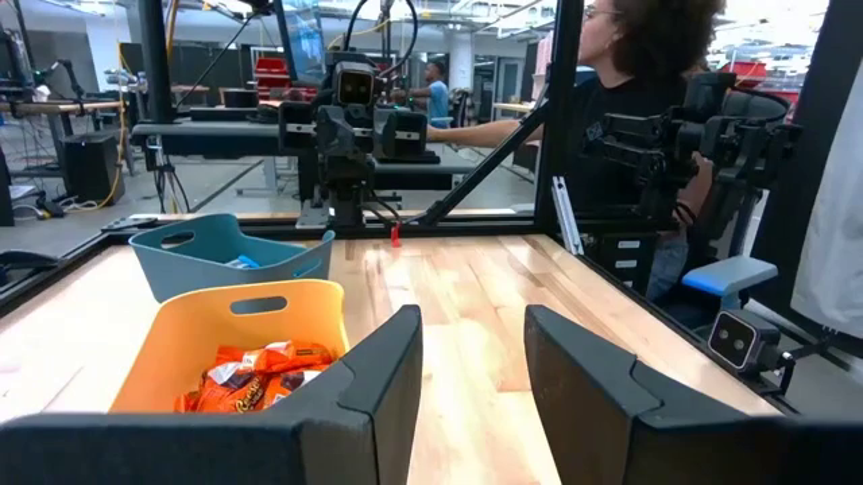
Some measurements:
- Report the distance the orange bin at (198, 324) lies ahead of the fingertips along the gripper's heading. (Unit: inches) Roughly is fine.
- Depth-wise, along the approach, the orange bin at (198, 324) lies in front of the fingers by 9 in.
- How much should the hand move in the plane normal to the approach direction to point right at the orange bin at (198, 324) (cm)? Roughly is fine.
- In the end effector's frame, pointing the fingers straight at the orange bin at (198, 324) calls for a shift of 21 cm to the left and 13 cm down.
